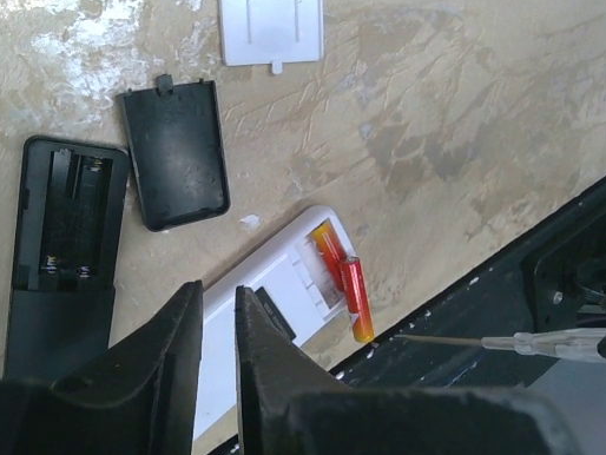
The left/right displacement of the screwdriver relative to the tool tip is 5.5 inches to the right.
